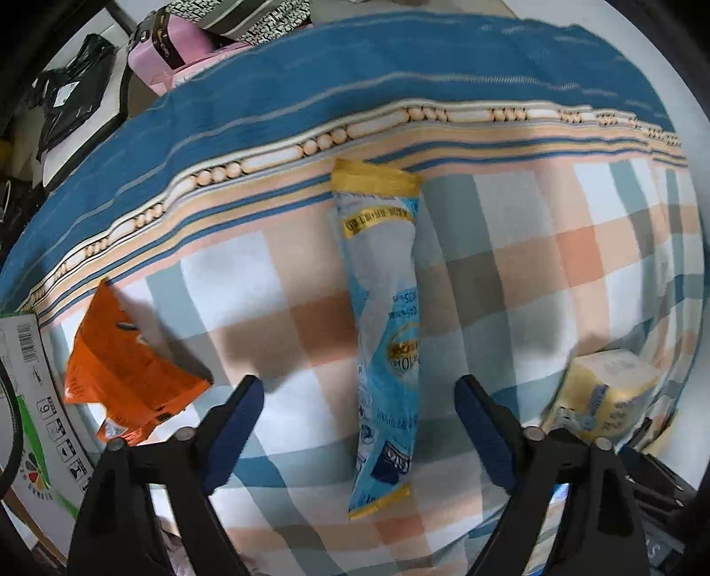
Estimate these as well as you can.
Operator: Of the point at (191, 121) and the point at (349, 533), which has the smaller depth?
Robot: point at (191, 121)
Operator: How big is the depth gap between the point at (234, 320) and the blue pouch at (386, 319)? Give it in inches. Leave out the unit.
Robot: 0.8
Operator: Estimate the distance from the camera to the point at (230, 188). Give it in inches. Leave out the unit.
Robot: 4.4
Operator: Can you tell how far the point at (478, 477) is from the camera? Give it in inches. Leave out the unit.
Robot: 5.2
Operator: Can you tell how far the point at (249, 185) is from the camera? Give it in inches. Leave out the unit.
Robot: 4.4
